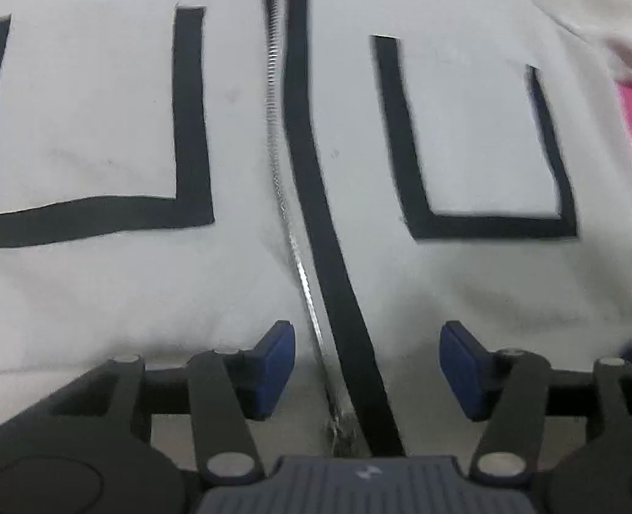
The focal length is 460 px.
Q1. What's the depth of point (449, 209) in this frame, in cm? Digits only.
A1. 21.9

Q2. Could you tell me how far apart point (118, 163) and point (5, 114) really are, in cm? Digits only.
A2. 6.7

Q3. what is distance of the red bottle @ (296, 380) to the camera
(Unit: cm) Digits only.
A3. Can't see any red bottle

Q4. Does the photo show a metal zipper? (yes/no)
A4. Yes

